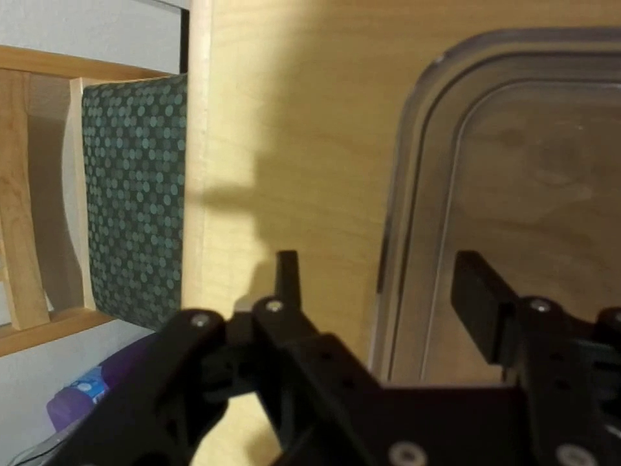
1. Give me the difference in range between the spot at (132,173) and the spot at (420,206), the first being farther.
around 20 in
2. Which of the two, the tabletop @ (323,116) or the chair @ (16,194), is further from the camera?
the chair
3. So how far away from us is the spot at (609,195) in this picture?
around 6 in
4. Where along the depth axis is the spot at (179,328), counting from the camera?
around 4 in
